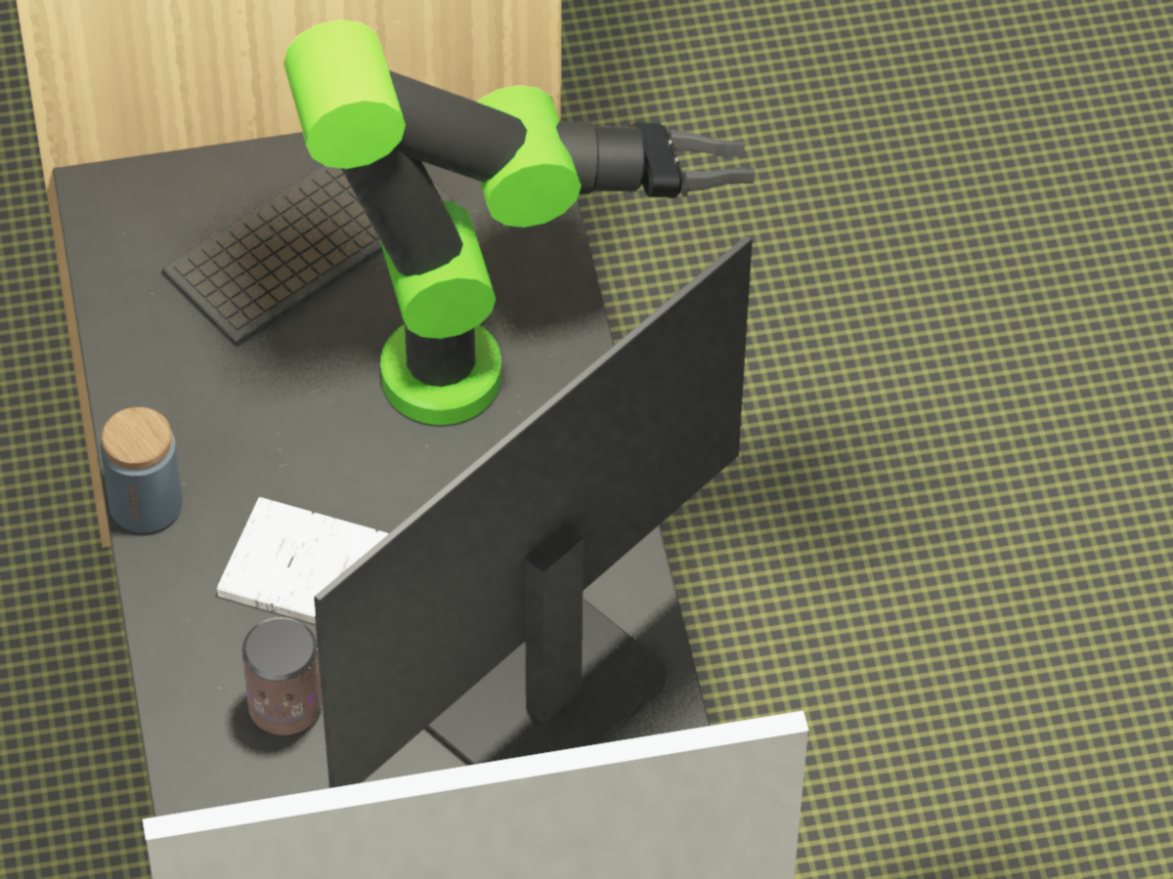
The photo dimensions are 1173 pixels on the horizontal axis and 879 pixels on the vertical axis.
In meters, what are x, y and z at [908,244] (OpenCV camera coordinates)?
(0.425, -0.257, 5.438)

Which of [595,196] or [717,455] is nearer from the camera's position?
[717,455]

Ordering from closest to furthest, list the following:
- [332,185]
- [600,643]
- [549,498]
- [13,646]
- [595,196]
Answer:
1. [549,498]
2. [600,643]
3. [332,185]
4. [13,646]
5. [595,196]

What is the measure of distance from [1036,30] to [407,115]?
6.119ft

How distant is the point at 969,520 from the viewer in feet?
16.99

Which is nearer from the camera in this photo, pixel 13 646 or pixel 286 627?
pixel 286 627

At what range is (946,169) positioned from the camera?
5.51 meters

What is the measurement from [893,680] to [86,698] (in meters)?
0.98

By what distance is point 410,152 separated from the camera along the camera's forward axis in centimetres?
403.3

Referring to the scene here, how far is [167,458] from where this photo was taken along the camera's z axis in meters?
4.18

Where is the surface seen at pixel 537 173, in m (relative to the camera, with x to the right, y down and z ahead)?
(-0.049, -0.265, 4.109)

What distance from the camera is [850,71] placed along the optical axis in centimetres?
561.3

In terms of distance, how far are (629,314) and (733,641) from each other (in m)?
0.52

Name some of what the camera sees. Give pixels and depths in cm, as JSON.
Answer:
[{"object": "can", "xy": [282, 676], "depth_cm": 403.2}]

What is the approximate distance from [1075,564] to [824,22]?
0.94 meters

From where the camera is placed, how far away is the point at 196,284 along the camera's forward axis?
14.547 feet

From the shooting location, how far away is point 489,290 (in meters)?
4.19

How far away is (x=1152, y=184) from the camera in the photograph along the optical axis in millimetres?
5501
